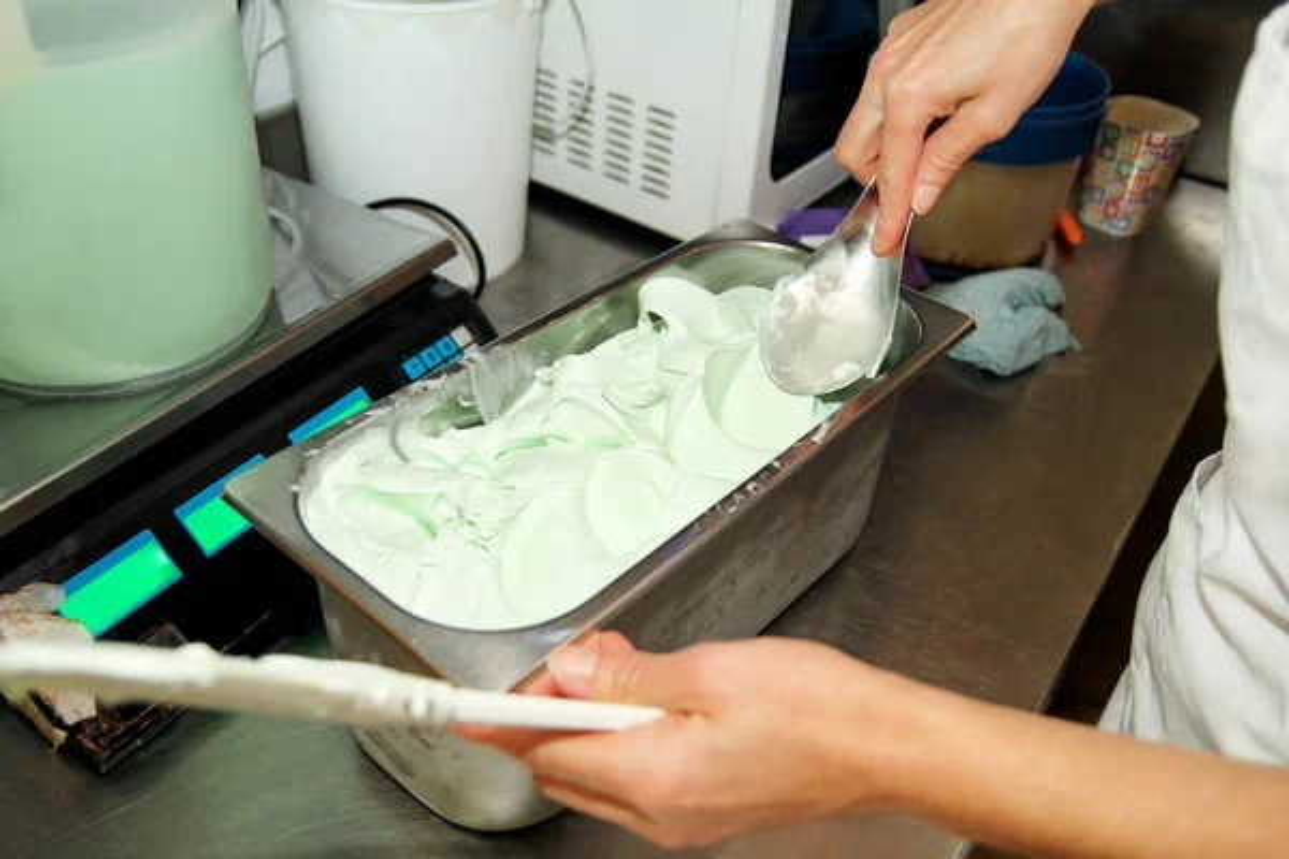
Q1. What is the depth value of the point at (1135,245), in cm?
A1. 113.5 cm

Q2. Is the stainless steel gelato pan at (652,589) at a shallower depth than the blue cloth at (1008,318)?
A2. yes

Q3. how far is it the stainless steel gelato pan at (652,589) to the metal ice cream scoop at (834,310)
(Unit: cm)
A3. 21.0 cm

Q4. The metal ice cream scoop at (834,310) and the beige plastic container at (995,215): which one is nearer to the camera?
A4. the metal ice cream scoop

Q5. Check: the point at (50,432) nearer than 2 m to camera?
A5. yes

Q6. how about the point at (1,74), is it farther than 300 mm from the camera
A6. yes

